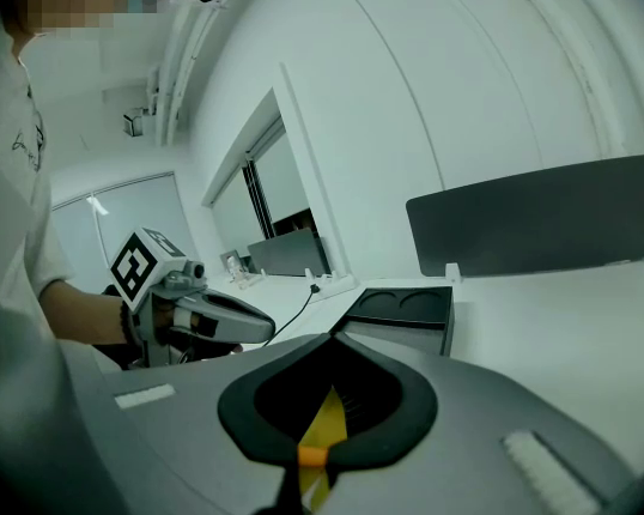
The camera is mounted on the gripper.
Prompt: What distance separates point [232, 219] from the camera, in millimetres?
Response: 1916

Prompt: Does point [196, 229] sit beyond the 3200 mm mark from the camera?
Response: No

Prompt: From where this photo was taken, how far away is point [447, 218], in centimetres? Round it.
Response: 39

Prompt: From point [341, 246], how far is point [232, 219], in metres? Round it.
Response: 1.60

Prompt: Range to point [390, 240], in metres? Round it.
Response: 0.65

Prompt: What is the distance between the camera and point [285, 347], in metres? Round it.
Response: 0.08

